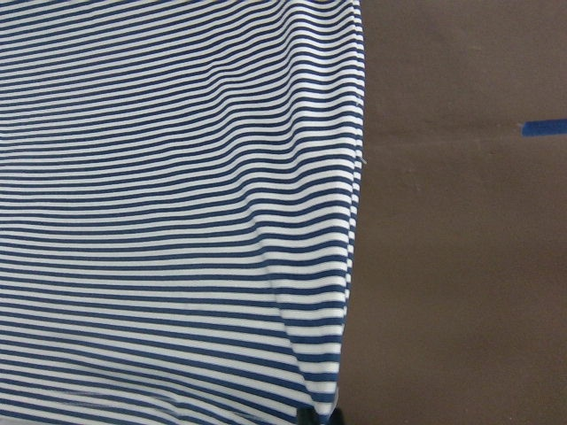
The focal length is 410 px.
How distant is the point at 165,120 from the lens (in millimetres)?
280

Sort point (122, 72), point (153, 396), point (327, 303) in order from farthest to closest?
point (122, 72)
point (153, 396)
point (327, 303)

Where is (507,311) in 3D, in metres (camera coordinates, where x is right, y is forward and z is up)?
(0.161, 0.297, -0.073)

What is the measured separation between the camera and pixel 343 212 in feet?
0.676

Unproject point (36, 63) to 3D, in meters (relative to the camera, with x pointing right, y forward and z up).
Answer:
(-0.196, 0.323, 0.117)

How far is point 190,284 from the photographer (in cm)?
22.5

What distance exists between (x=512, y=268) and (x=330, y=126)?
18.0 cm

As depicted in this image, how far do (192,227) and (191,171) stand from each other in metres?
0.038

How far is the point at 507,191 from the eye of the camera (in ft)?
0.950

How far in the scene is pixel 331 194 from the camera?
0.691ft

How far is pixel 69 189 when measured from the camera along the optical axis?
279mm

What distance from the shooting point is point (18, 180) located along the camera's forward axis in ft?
0.953

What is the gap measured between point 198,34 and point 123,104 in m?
0.075

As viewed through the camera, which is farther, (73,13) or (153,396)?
(73,13)

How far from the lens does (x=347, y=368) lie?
1.081ft

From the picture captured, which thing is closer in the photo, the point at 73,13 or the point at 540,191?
the point at 540,191

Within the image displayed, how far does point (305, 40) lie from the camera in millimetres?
255

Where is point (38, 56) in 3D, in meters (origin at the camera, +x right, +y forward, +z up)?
(-0.194, 0.322, 0.123)

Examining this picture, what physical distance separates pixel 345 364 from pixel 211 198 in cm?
17.7

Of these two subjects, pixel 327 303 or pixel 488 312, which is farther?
pixel 488 312

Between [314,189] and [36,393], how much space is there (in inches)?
7.50

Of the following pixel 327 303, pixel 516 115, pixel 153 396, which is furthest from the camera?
pixel 516 115

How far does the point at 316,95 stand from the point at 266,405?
0.168 metres
